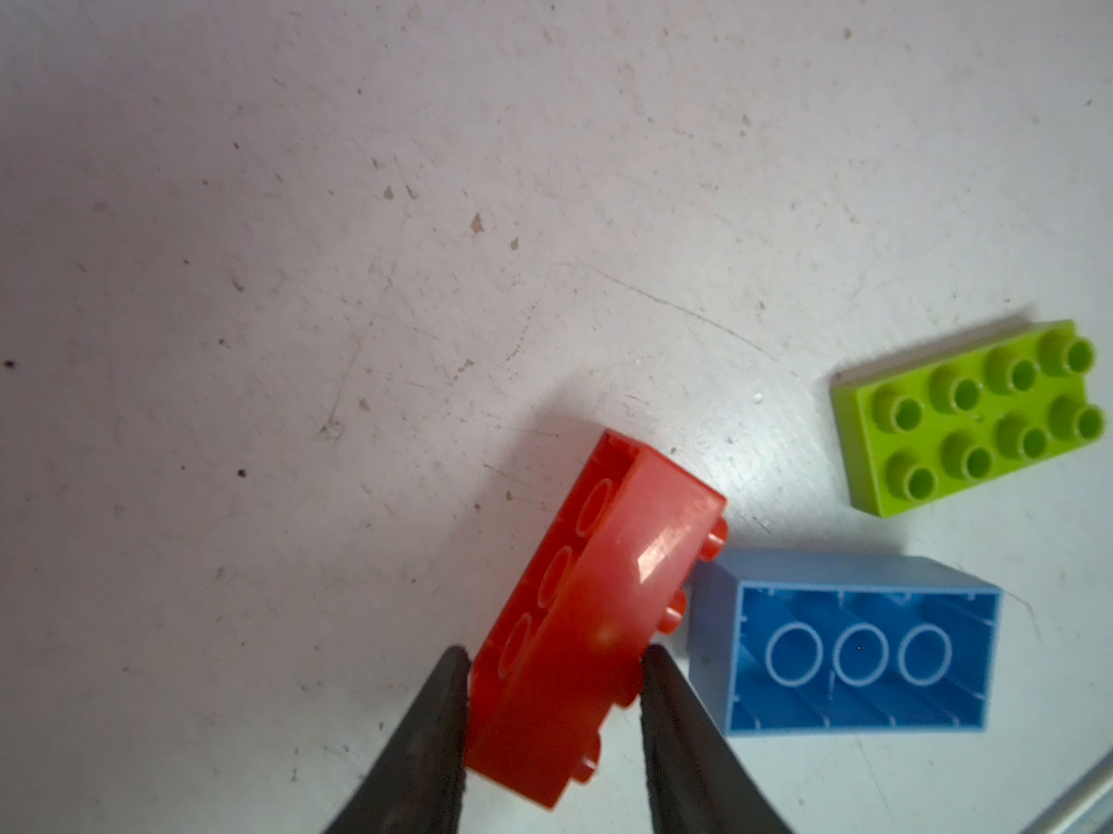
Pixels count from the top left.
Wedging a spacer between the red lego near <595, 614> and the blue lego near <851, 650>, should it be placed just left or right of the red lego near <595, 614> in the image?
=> right
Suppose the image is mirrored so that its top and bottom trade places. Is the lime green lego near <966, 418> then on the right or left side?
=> right
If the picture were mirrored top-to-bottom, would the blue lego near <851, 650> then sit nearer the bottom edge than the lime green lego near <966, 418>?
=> no
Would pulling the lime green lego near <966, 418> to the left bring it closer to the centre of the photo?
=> yes
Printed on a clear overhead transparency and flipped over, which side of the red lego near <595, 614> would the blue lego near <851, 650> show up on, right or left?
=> left
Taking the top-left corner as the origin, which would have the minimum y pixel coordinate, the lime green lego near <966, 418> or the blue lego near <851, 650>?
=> the lime green lego
